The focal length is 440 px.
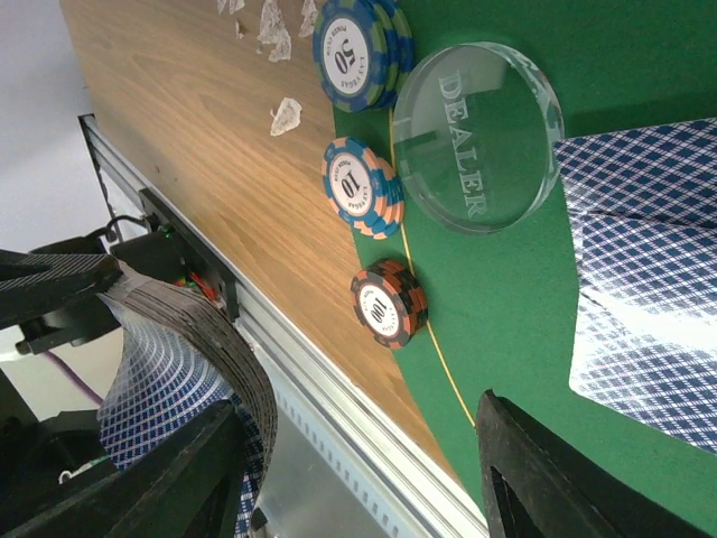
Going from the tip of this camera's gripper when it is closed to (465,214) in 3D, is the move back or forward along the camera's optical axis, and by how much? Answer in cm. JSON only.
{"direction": "forward", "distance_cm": 5.6}

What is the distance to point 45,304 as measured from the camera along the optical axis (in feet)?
0.358

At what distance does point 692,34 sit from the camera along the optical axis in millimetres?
94

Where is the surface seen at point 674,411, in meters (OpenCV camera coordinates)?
(0.089, 0.040, 0.123)

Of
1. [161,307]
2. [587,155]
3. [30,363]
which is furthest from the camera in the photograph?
[30,363]

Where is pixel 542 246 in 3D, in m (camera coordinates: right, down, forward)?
(0.059, -0.008, 0.142)

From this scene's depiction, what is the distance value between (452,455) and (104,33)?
453 millimetres

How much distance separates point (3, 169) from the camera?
56.4cm

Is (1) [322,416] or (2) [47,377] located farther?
(2) [47,377]

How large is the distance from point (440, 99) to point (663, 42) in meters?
0.060

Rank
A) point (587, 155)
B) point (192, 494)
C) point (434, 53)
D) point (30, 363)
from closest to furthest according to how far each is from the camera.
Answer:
point (192, 494) → point (587, 155) → point (434, 53) → point (30, 363)

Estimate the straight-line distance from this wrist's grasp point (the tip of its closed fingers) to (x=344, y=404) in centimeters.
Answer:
22.5

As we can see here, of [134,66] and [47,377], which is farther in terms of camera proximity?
[47,377]

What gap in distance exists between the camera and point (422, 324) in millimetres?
201

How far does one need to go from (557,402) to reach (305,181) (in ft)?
0.528

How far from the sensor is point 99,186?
0.666 meters

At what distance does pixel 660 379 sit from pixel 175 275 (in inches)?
16.05

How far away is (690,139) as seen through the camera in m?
0.095

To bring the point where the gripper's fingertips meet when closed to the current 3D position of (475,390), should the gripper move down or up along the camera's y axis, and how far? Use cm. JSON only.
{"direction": "down", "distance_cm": 2.0}

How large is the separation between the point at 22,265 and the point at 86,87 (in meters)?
0.512

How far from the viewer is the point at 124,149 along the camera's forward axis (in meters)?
0.498

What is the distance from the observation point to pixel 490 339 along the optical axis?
176 mm

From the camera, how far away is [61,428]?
0.160 meters

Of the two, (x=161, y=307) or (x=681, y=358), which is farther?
(x=681, y=358)

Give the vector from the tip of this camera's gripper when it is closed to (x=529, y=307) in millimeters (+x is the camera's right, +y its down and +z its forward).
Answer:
(59, -20, 59)

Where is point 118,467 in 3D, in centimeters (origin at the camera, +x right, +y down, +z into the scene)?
(-7.0, 5.7, 12.6)
